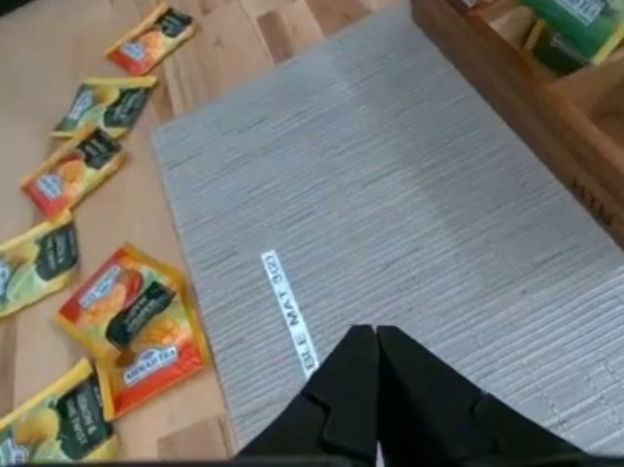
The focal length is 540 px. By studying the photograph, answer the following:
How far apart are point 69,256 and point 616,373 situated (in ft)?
1.097

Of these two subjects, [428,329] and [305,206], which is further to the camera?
[305,206]

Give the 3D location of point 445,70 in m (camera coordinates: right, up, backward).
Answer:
(0.090, 0.110, -0.365)

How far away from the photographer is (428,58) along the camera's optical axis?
0.376 meters

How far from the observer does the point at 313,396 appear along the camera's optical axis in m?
0.073

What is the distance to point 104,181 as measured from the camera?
1.340ft

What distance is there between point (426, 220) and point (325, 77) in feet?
0.499

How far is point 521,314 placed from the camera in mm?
257

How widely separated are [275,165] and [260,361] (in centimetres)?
13.7

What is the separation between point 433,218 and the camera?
0.303 metres

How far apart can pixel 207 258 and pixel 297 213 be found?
0.204 ft

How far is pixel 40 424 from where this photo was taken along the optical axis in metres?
0.303

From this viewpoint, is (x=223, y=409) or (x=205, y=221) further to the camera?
(x=205, y=221)

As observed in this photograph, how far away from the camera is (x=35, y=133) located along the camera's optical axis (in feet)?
1.544

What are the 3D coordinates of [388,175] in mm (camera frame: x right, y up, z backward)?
(47, 35, -330)

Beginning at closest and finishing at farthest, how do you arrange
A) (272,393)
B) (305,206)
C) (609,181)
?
(609,181)
(272,393)
(305,206)

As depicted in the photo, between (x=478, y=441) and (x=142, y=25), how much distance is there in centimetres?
53.0

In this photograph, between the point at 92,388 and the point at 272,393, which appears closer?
the point at 272,393

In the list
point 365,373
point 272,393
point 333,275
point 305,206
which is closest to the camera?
point 365,373

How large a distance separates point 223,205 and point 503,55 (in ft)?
0.627

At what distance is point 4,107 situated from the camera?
0.511m

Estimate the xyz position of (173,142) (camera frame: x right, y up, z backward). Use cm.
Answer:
(-10.3, 6.8, -41.0)

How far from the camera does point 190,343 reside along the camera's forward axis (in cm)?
30.2
